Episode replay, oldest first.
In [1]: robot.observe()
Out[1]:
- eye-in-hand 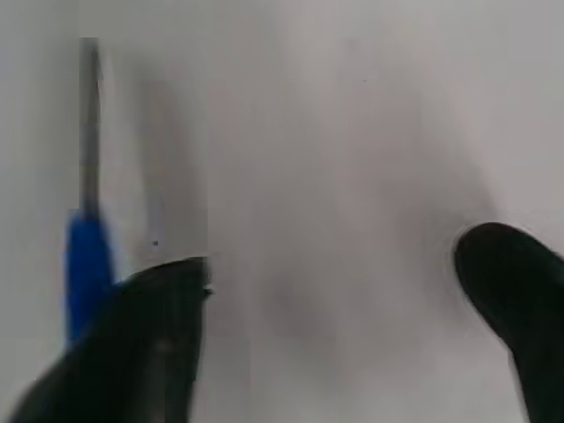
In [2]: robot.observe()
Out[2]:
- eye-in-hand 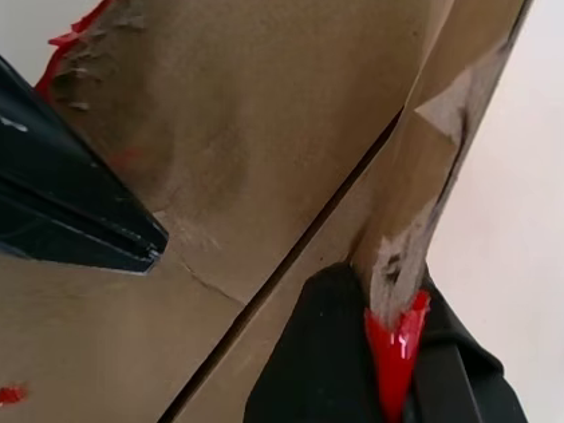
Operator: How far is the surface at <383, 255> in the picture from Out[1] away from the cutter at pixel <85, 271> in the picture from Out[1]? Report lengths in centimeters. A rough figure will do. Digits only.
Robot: 6
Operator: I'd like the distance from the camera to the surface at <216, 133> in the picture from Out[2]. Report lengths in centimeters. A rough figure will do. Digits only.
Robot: 11
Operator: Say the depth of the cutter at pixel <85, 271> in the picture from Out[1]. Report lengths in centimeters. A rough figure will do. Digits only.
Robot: 10
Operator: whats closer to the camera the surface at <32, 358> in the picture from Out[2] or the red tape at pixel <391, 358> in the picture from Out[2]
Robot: red tape at pixel <391, 358> in the picture from Out[2]
